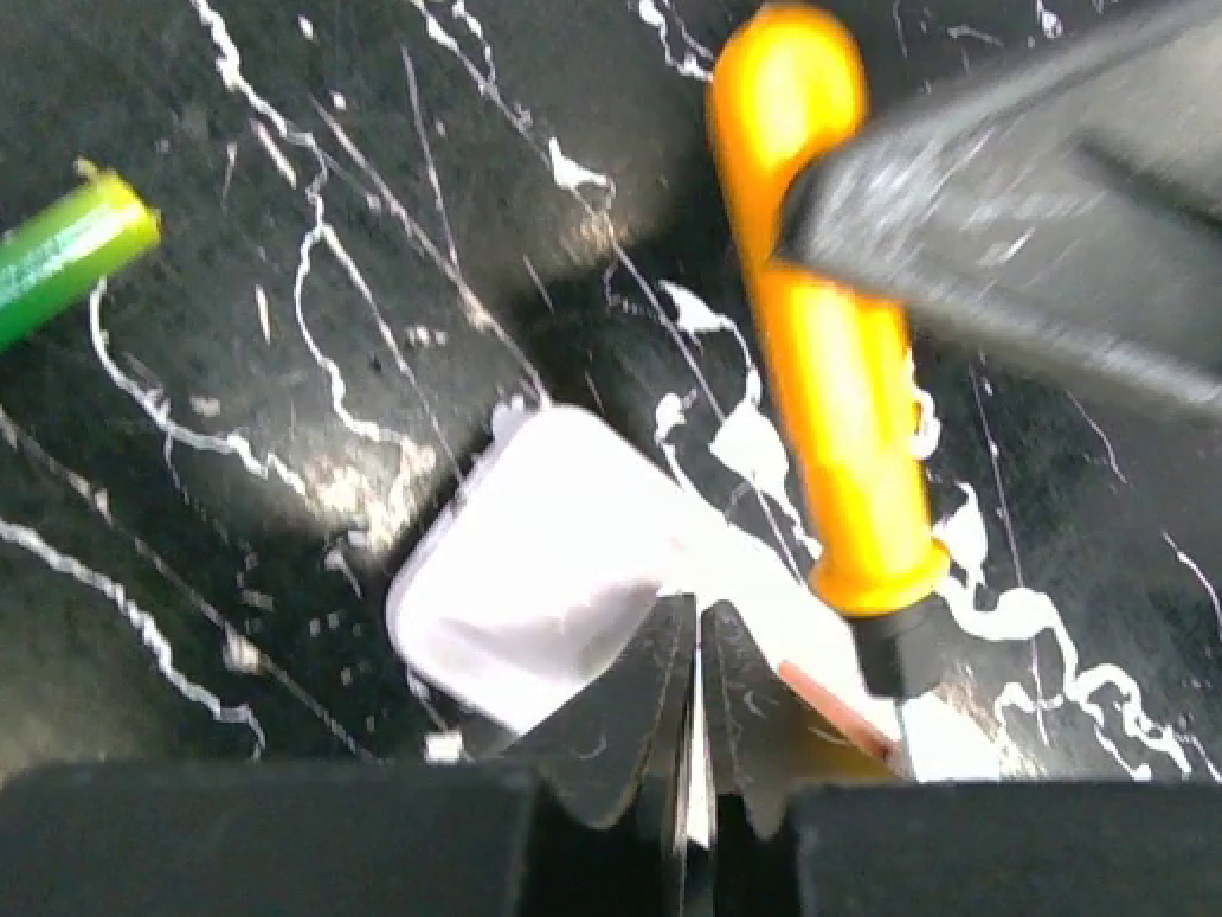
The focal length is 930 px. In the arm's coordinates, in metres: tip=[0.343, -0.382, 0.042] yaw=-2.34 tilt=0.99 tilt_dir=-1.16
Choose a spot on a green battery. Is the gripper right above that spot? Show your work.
Green battery: at (95, 231)
Spot straight below the gripper: (624, 606)
Gap right in the picture ≈ -0.083 m
Gap up in the picture ≈ 0.053 m
Picture right, in the arm's axes = (cos(yaw), sin(yaw)) = (cos(-2.34), sin(-2.34)) = (-0.696, -0.718)
Picture up, in the arm's axes = (-sin(yaw), cos(yaw)) = (0.718, -0.696)
Move = gap right * picture right + gap up * picture up = -0.083 * (-0.696, -0.718) + 0.053 * (0.718, -0.696) = (0.096, 0.023) m
Target = tip + move = (0.343, -0.382) + (0.096, 0.023) = (0.439, -0.359) m
Length of the move = sqrt(0.096^2 + 0.023^2) = 0.099 m
Lined up (within 0.02 m)? 0.099 >= 0.02, so no
